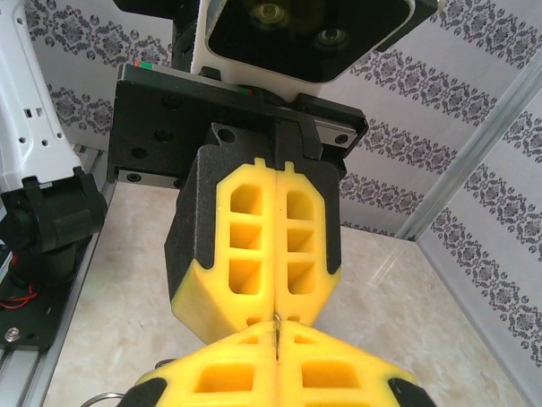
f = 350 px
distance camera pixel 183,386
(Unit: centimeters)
6.2 cm
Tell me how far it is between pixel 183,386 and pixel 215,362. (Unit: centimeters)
1.0 cm
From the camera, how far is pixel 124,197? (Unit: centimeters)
60.2 cm
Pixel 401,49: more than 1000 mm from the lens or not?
No
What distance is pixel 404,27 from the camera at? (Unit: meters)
0.096 m
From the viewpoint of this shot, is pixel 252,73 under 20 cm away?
Yes
